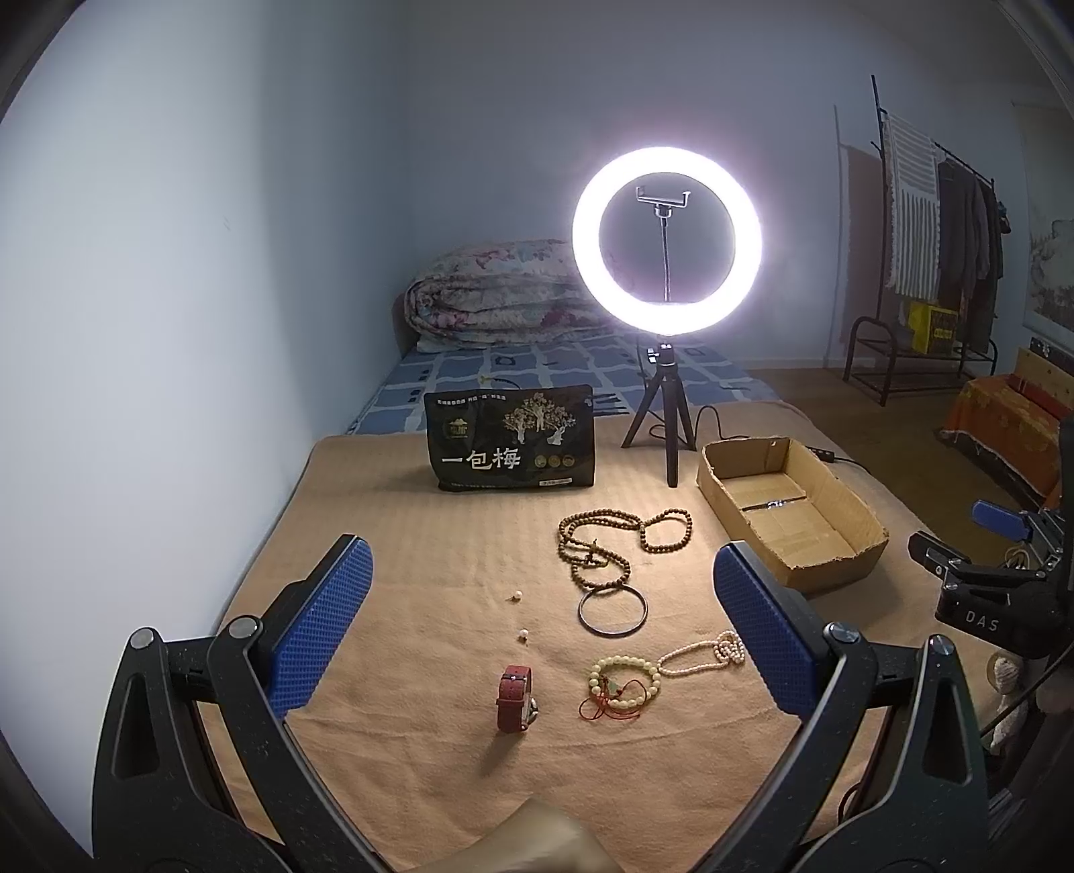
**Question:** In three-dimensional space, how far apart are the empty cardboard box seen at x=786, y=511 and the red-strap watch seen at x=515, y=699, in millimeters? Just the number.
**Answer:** 433

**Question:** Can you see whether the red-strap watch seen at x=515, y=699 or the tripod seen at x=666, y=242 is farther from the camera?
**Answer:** tripod

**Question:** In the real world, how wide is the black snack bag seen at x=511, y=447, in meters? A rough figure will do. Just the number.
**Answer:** 0.14

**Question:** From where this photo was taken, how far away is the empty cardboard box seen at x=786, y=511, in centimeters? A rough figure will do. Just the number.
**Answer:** 49

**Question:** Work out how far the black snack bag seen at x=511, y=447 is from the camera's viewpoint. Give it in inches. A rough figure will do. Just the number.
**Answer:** 23

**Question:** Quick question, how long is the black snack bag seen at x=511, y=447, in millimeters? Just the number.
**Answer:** 236

